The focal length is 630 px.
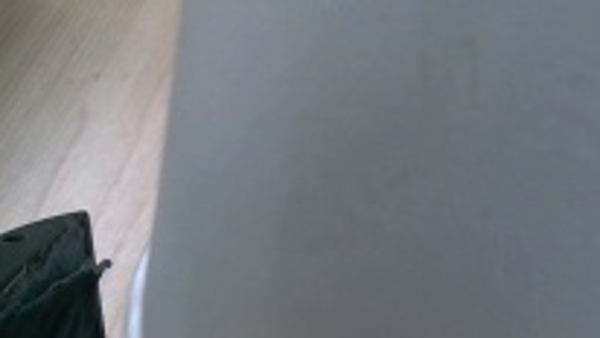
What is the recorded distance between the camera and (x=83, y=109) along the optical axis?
186mm

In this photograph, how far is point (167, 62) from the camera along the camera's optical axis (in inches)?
7.94

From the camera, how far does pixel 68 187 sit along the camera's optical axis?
17.2cm

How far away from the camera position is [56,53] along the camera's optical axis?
19.4 centimetres

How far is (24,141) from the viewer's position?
17.7cm

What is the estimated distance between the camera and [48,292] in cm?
7.3

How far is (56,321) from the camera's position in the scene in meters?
0.075

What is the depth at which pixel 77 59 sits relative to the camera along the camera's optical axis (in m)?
0.195

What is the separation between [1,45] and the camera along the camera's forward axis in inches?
7.54

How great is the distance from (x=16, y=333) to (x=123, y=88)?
132 mm

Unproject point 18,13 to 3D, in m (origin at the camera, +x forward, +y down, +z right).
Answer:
(0.199, -0.046, -0.084)

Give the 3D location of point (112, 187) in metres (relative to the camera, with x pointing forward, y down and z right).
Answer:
(0.175, 0.006, -0.050)

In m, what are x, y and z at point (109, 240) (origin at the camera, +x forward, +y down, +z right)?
(0.167, 0.019, -0.049)
